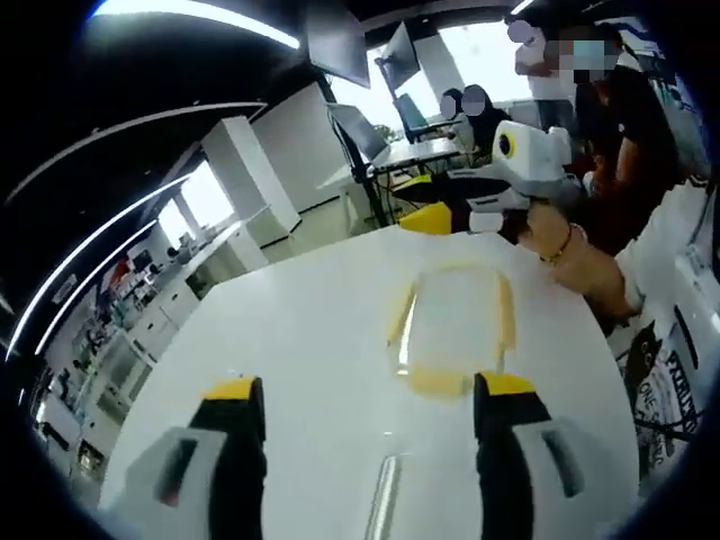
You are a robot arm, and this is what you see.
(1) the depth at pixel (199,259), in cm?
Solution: 248.2 centimeters
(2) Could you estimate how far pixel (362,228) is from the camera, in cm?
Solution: 255.0 centimeters
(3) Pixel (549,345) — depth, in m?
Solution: 0.196 meters
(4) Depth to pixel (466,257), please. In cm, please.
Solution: 39.1 centimeters
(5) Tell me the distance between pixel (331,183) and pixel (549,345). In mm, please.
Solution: 2152 millimeters
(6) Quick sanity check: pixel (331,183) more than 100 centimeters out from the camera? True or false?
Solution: True
